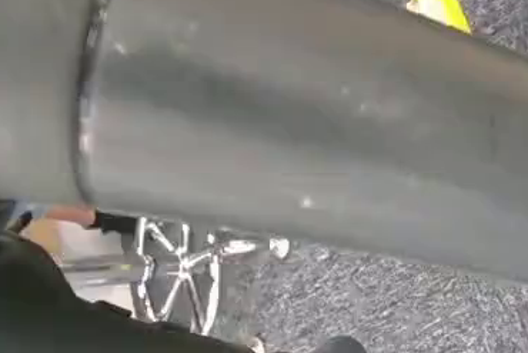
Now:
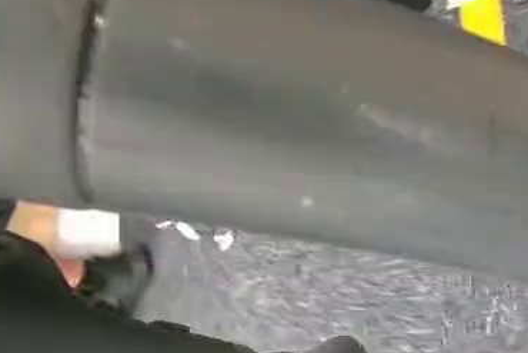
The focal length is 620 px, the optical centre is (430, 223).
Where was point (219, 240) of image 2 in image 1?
out of view
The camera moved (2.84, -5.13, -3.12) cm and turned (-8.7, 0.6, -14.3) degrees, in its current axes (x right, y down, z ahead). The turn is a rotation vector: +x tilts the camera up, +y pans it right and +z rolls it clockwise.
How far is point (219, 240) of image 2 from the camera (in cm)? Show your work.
In image 1: out of view, so can't triangulate
Depth by eye ≈ 109.2 cm
